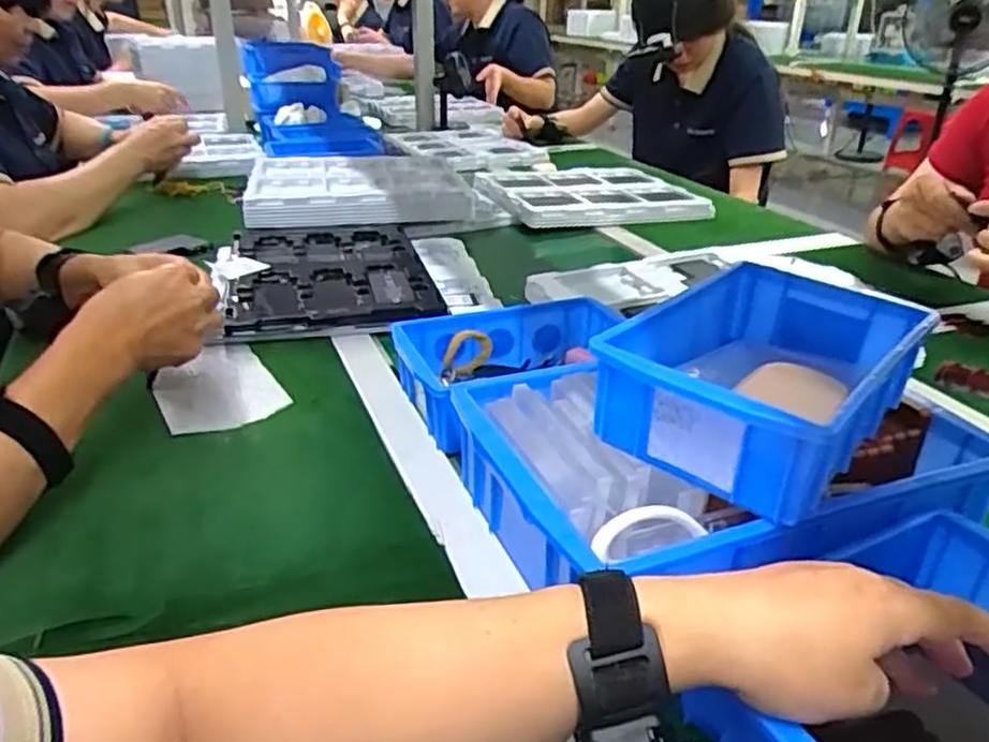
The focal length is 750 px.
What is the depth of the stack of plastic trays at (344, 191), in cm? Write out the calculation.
Opposite edges: (243, 194), (472, 191)
Actual size ≈ 36.0 cm
Apparent size = sqrt((472 - 243)^2 + (194 - 191)^2) = 229 px
Distance from the camera = focal length * actual size / apparent size = 750 * 36.0 / 229 = 117.9 cm
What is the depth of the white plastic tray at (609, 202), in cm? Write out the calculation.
Opposite edges: (477, 174), (714, 214)
Actual size ≈ 41.6 cm
Apparent size = sqrt((714 - 477)^2 + (214 - 174)^2) = 240 px
Distance from the camera = focal length * actual size / apparent size = 750 * 41.6 / 240 = 130.0 cm
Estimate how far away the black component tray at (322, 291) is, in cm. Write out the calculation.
Opposite edges: (223, 306), (444, 299)
Actual size ≈ 26.5 cm
Apparent size = sqrt((444 - 223)^2 + (306 - 299)^2) = 221 px
Distance from the camera = focal length * actual size / apparent size = 750 * 26.5 / 221 = 89.9 cm
